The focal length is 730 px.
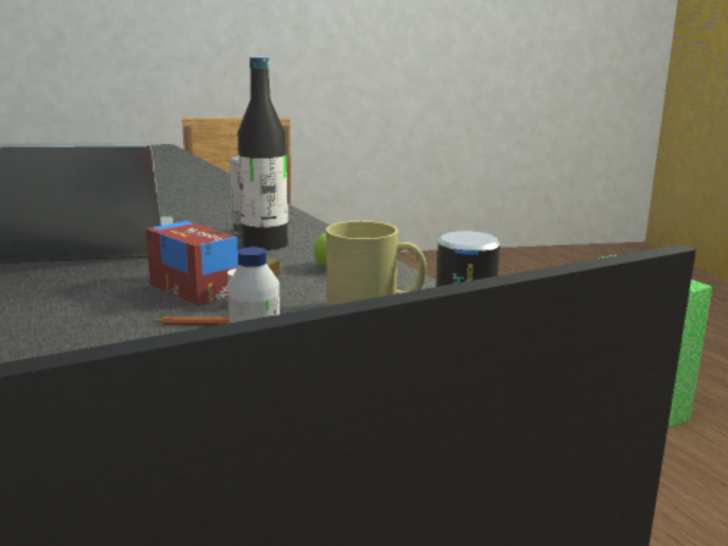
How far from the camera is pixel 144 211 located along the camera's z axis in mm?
1081

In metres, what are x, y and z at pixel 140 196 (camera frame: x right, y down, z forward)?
(-0.323, -0.111, 1.061)

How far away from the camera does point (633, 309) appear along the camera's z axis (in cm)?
64.8

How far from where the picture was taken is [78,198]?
1.046 meters

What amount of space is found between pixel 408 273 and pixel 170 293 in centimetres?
34.2

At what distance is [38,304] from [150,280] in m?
0.145

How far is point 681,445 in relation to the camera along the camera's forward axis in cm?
217.9

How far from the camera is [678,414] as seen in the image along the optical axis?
2283 mm

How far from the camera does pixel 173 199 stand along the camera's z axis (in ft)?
5.061

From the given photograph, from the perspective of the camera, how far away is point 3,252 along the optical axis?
1095 millimetres

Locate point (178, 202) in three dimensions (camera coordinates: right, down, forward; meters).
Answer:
(-0.385, -0.146, 1.517)

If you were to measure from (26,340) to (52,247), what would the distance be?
0.305 metres

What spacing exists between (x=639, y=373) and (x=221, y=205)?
3.330 feet

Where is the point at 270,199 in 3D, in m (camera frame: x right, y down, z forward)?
(-0.149, -0.117, 1.163)

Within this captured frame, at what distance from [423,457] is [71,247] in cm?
74.5

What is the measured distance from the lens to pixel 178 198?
61.28 inches

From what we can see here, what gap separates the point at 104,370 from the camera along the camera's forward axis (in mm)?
433
